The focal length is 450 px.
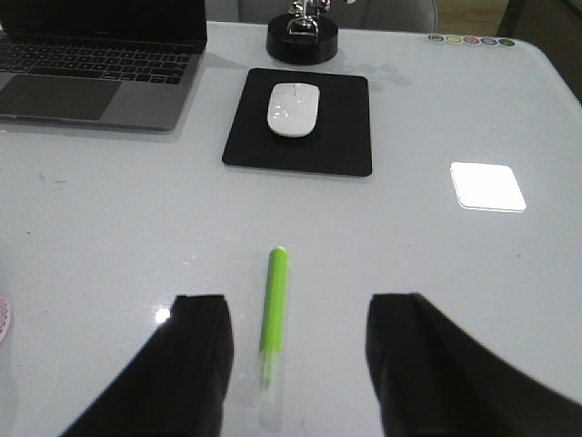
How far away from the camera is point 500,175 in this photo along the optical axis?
0.494m

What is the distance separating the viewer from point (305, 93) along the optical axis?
0.545m

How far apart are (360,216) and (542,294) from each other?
0.169 meters

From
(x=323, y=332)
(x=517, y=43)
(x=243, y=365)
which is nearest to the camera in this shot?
(x=243, y=365)

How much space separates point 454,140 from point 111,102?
1.353ft

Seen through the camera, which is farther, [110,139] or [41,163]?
[110,139]

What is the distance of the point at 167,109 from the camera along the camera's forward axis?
53.8 cm

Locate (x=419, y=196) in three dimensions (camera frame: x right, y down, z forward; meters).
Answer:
(0.136, -0.012, 0.465)

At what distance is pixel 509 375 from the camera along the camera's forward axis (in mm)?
78

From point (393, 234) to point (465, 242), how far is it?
67 mm

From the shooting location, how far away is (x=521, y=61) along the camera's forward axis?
68.2 cm

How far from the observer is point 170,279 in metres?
0.380

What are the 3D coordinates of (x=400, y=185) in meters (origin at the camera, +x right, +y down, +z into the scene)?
(0.119, -0.024, 0.475)

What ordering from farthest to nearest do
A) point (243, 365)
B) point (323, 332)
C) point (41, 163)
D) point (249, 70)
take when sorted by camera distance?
point (249, 70) → point (41, 163) → point (323, 332) → point (243, 365)

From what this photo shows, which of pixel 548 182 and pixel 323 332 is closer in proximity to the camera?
pixel 323 332

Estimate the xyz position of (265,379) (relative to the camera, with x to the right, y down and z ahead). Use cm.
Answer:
(-1.6, 12.3, 32.4)

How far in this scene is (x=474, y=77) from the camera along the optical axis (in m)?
0.642

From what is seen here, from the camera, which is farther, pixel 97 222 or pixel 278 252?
pixel 97 222

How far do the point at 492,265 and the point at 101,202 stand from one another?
14.65 inches

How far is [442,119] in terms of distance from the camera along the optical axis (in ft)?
1.853

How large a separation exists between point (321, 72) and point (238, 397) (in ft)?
1.529

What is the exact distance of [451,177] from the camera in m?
0.487

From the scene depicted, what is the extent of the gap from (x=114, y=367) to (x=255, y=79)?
41.4 centimetres
